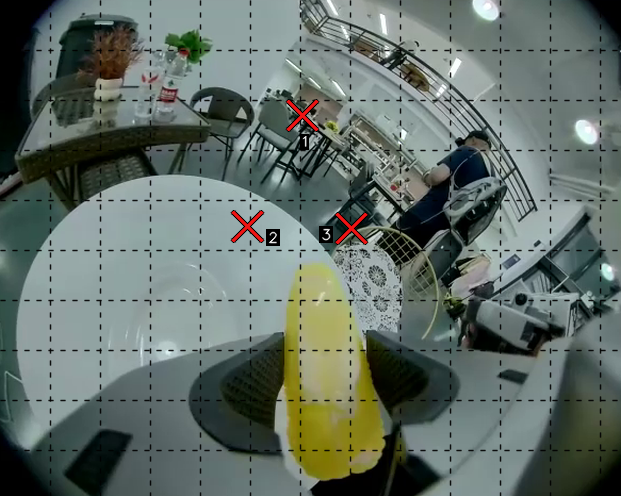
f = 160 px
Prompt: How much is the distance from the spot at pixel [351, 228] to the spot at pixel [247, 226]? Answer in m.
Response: 1.9

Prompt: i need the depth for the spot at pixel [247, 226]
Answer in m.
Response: 0.3

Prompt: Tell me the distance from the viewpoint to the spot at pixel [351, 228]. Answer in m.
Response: 2.0

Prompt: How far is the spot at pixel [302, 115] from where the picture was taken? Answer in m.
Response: 1.8

